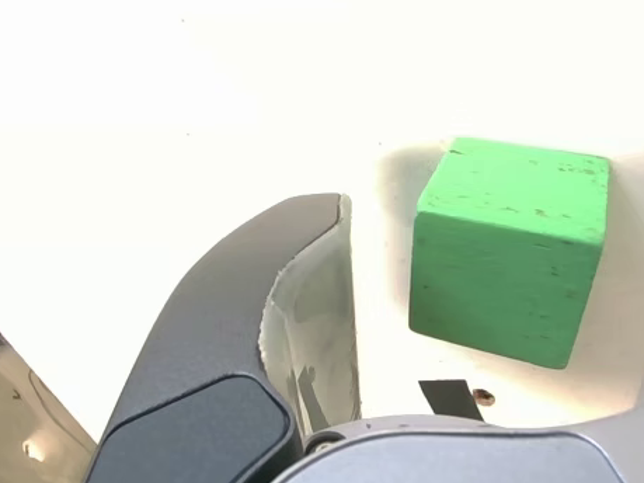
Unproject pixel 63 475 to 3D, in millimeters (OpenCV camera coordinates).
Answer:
(-1339, 1215, 2861)

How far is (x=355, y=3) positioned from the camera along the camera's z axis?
0.470 feet

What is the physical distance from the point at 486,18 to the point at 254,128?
8.0 centimetres

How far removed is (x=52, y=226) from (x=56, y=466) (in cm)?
309.7

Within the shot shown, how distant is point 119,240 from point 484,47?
176 millimetres

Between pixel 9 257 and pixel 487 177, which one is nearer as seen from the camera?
pixel 487 177

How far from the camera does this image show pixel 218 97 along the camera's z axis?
0.587 ft

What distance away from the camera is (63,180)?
0.781 feet

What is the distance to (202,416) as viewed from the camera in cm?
6.9

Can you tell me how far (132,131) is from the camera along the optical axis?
20.4 centimetres

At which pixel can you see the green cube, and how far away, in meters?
[512, 250], 0.118 meters

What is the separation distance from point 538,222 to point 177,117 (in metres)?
0.128

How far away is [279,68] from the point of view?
16.3 centimetres

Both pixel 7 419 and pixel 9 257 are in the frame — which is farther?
pixel 7 419

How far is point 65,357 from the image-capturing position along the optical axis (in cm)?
33.5

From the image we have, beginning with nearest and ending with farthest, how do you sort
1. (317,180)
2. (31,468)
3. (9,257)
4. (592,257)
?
(592,257), (317,180), (9,257), (31,468)

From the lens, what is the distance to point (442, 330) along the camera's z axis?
5.42 inches

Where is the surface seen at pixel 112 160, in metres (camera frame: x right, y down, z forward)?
(-0.081, -0.031, 0.217)
